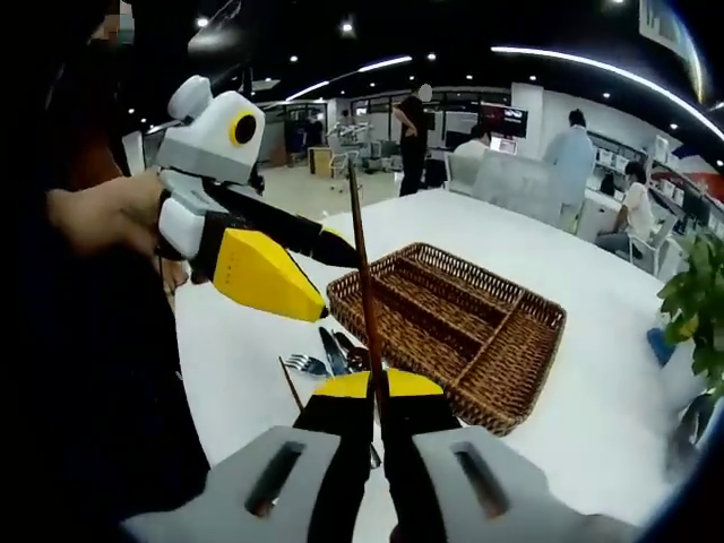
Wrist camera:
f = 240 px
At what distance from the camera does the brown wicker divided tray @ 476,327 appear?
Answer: About 35.7 centimeters
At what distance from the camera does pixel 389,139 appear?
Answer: About 543.2 centimeters
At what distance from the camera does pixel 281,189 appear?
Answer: About 441.7 centimeters
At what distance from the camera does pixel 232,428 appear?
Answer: About 20.8 centimeters
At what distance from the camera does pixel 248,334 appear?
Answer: About 35.4 centimeters
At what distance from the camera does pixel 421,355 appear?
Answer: About 32.0 centimeters
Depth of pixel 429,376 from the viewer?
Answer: About 25.3 centimeters
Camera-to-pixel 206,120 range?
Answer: About 10.2 centimeters
